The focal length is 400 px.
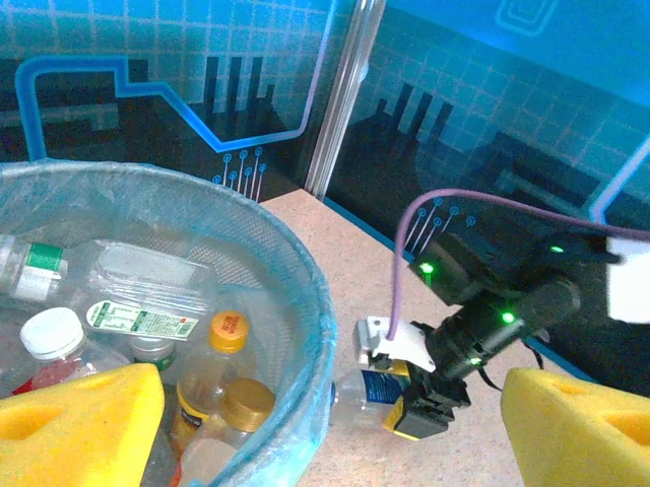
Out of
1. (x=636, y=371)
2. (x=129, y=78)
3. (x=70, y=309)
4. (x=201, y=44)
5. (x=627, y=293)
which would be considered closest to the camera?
(x=70, y=309)

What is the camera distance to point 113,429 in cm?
7.4

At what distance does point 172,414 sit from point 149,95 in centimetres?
39.5

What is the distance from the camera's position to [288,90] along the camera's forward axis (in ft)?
2.33

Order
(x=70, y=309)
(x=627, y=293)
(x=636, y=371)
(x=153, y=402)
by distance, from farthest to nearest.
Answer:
(x=636, y=371) → (x=627, y=293) → (x=70, y=309) → (x=153, y=402)

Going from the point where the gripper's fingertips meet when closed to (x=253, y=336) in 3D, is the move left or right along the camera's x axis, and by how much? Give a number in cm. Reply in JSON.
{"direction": "left", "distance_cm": 5.8}

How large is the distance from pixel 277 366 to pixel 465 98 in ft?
1.89

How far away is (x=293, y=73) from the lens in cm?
69.1

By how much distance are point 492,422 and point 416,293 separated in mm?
250

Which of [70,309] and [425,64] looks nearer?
[70,309]

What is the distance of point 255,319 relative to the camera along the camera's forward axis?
314mm

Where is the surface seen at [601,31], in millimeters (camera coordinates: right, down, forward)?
(379, -289, 536)

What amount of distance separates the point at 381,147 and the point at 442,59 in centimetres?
19.9

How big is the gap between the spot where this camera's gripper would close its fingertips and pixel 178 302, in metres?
0.24

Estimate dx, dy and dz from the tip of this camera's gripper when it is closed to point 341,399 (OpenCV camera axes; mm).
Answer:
(18, 146, 361)

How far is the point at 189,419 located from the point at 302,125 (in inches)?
23.82

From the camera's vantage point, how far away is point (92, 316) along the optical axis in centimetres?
28.0

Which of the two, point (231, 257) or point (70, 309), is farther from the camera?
point (231, 257)

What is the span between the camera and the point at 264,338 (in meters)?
0.31

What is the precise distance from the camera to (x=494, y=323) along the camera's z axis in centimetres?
35.8

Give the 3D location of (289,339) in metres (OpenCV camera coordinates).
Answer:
(-0.025, 0.070, 0.288)

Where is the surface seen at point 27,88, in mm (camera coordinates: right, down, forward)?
(-312, -162, 411)

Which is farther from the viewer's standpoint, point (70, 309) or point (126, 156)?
point (126, 156)

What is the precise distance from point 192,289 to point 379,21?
0.63m

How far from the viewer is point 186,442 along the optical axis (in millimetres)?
342

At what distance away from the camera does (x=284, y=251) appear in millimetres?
298

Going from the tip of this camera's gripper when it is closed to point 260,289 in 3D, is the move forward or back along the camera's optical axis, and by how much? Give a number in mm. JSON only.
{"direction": "forward", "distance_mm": 227}
